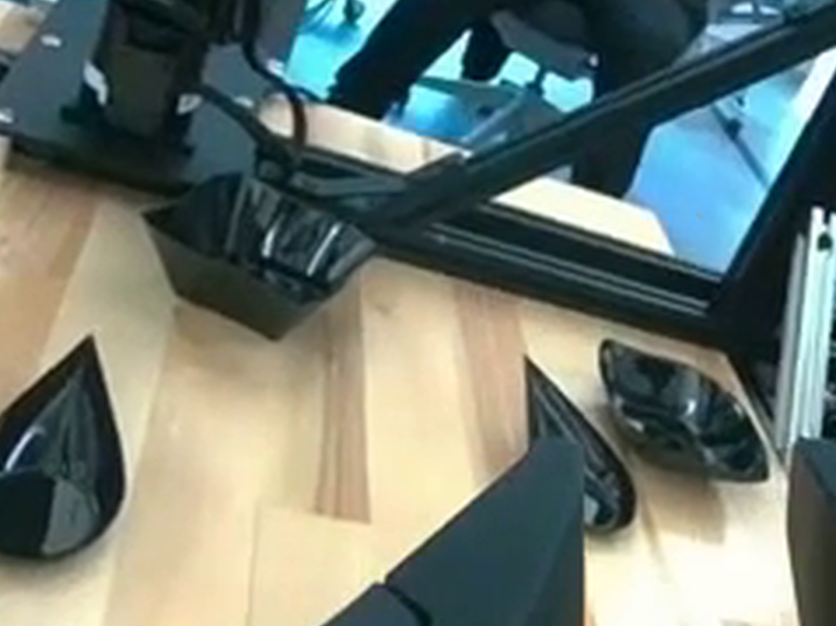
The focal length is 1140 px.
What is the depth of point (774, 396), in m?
0.666
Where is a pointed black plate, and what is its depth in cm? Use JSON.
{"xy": [43, 463], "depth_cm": 36.7}
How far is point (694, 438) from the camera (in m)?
0.557
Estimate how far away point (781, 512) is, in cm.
57.1
